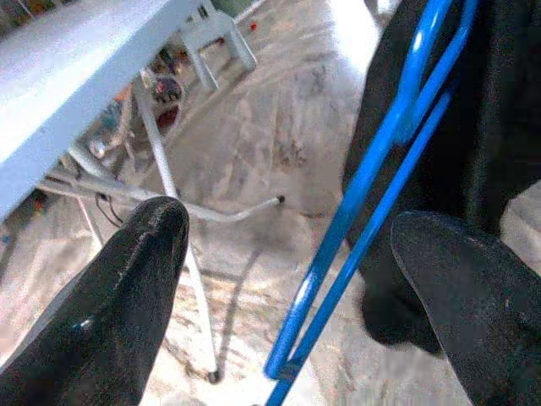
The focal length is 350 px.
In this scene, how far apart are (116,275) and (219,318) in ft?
3.115

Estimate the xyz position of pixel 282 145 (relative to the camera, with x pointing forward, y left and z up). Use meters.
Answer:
(1.342, -0.036, 0.218)

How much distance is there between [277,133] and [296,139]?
107mm

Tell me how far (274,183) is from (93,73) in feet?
2.737

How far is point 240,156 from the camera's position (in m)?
1.384

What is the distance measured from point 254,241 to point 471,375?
3.335 ft

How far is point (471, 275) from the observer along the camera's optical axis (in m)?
0.072

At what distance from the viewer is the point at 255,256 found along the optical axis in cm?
103.9

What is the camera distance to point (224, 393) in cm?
82.5

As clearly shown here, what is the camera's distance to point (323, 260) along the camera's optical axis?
0.460 feet

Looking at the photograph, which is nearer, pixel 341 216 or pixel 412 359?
pixel 341 216

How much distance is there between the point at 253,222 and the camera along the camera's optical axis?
1133 mm

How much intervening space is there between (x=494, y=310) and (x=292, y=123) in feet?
4.558

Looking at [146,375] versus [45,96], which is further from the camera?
[45,96]

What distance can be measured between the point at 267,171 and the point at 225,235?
0.293 m

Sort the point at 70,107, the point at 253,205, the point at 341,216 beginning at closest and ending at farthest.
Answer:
the point at 341,216
the point at 70,107
the point at 253,205

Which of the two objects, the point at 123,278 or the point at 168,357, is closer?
the point at 123,278

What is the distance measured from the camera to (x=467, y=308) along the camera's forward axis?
7.3 centimetres

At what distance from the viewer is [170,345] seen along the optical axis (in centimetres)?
95.6

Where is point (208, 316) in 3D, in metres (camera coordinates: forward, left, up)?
(0.876, 0.165, -0.293)

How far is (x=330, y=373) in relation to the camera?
0.774 meters

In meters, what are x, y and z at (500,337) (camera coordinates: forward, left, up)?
(0.063, -0.042, -0.025)

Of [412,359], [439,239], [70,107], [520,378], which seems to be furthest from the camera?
[412,359]
